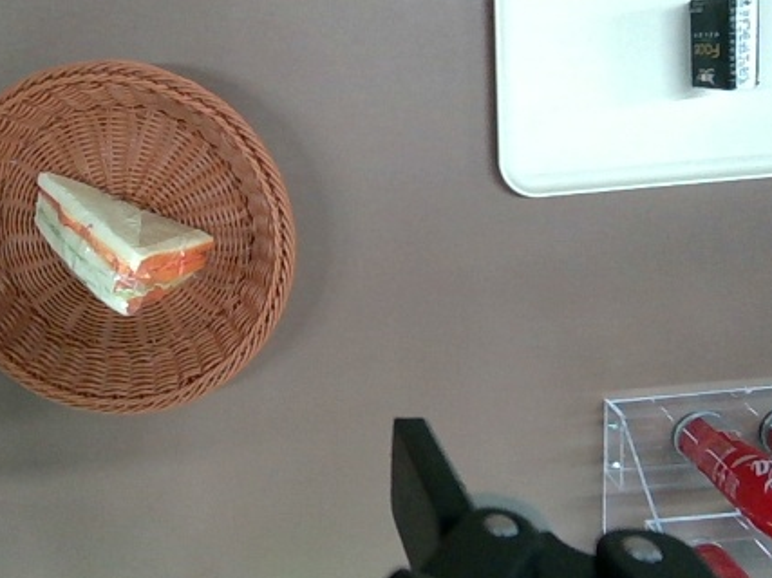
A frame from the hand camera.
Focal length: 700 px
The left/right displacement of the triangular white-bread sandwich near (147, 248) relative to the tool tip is 8.4 centimetres left.
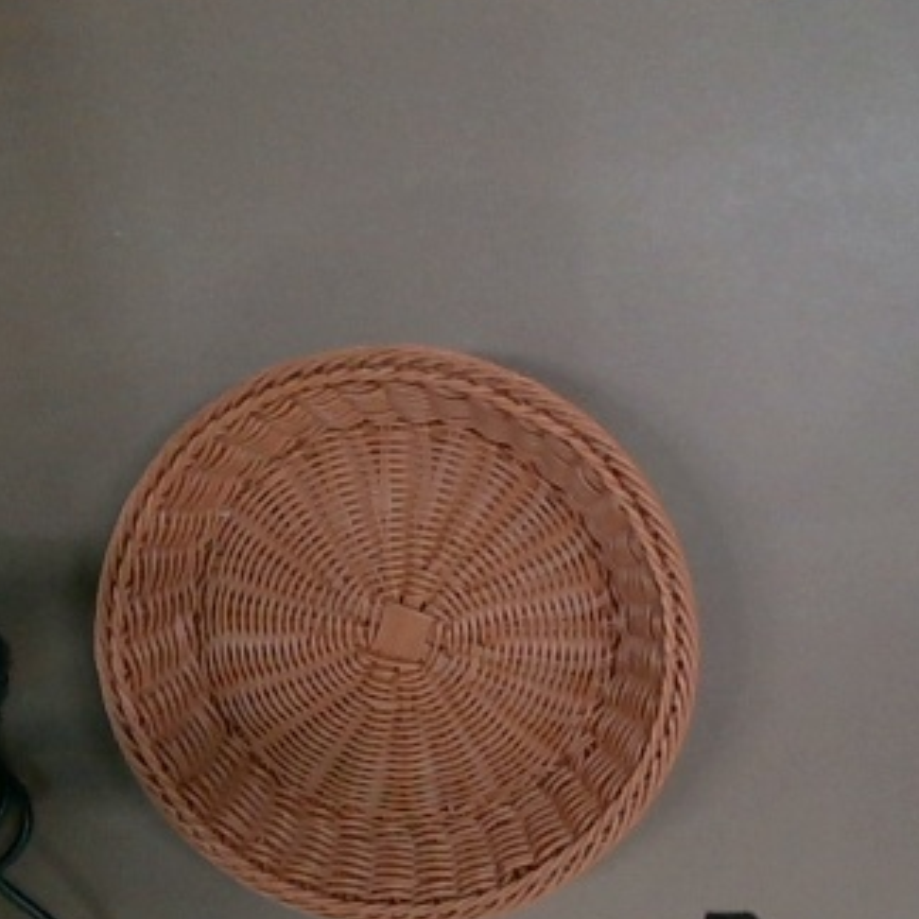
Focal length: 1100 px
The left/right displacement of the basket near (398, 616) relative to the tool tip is 5.7 centimetres left.
